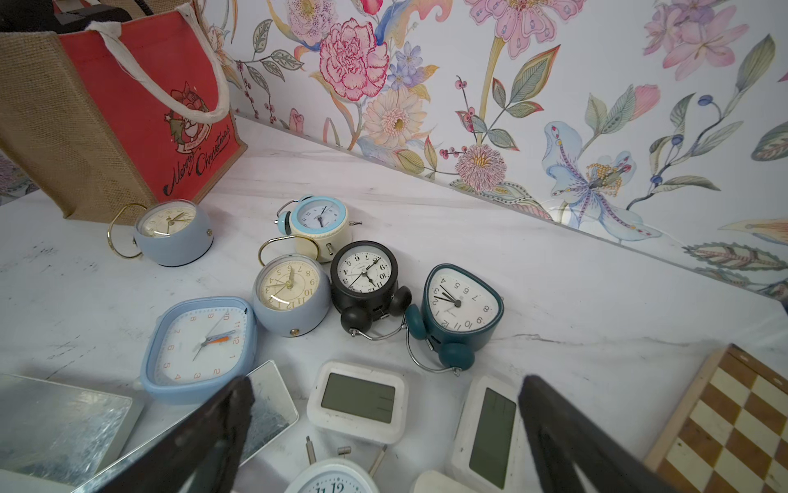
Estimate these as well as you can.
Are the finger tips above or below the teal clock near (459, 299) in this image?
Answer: Below.
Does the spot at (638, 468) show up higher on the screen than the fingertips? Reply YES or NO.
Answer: NO.
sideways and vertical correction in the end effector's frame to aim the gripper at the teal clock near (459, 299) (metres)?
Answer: right 0.079 / down 0.103
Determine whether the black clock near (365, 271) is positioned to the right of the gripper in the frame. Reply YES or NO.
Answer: NO.
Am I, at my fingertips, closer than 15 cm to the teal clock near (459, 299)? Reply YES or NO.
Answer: NO.
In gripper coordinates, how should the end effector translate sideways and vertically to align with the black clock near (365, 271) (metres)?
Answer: left 0.027 / down 0.096
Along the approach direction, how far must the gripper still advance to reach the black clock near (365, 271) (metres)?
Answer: 0.218
